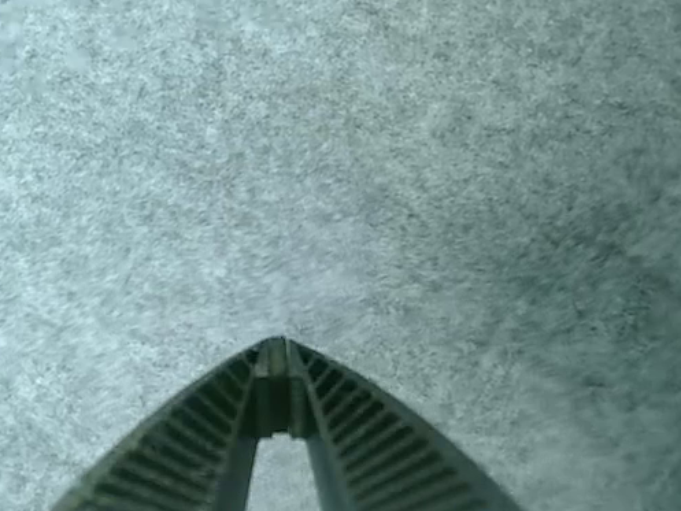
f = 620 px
### What's the straight distance from the spot at pixel [180, 11] over to the spot at pixel [73, 106]? [meters] Leave out the unit.
0.059

### How far off is the spot at pixel [195, 502] from whoever took this picture? [meters] Leave out the unit.
0.086

### Please compute the straight-line distance between the spot at pixel [666, 17] and the spot at pixel [554, 284]. [meters] Leave out the unit.
0.111

### How far away from the viewer does the spot at pixel [73, 106] sit? [meters] Leave out the unit.
0.256

